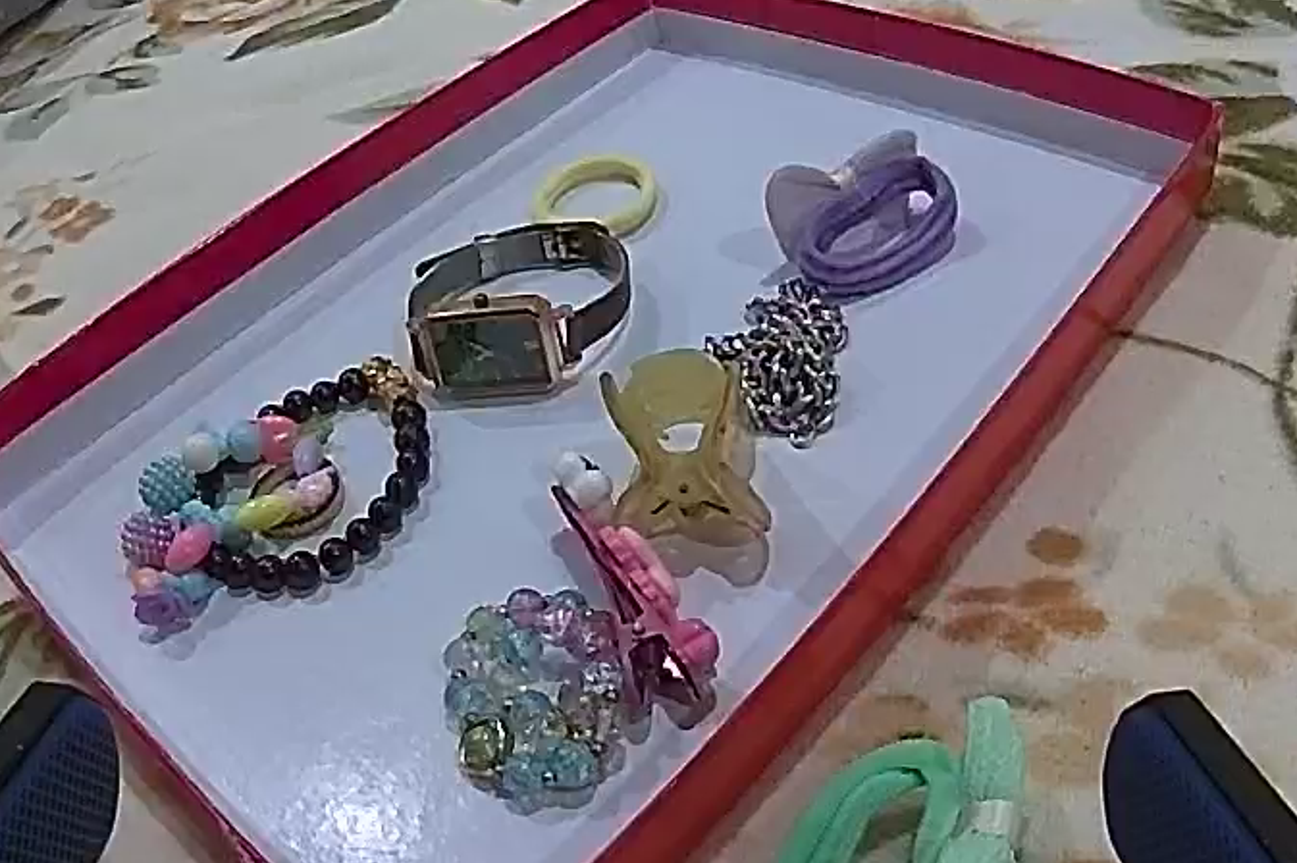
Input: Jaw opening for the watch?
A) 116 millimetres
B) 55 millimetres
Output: B
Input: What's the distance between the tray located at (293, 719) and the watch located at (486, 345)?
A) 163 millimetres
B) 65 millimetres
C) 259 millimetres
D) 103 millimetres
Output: D
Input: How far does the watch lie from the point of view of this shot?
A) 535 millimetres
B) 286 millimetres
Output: B
